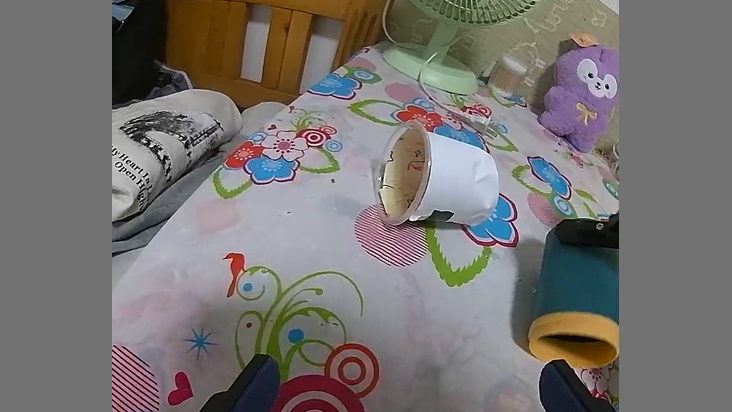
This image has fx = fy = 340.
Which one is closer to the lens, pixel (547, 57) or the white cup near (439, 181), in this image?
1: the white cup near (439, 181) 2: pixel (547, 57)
1
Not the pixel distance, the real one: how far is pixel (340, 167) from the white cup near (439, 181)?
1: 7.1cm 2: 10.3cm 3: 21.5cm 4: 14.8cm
2
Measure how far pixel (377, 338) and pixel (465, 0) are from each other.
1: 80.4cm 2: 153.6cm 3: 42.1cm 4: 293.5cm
3
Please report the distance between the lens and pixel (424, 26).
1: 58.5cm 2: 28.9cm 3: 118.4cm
1
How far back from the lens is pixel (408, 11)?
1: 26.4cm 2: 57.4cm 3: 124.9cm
2
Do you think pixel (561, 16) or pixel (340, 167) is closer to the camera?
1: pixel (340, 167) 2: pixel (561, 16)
1
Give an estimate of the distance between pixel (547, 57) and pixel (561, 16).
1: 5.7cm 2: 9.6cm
2
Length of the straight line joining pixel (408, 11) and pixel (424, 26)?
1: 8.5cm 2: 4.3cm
2
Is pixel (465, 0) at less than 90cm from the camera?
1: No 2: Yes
2
